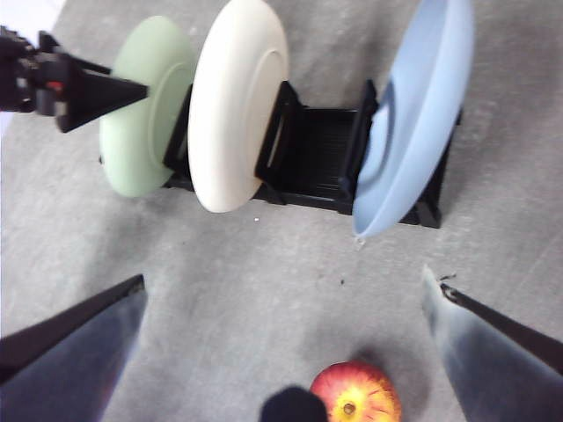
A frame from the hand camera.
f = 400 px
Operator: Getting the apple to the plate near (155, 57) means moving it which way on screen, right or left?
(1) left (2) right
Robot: 1
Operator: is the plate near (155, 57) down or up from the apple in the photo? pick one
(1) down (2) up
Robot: 2
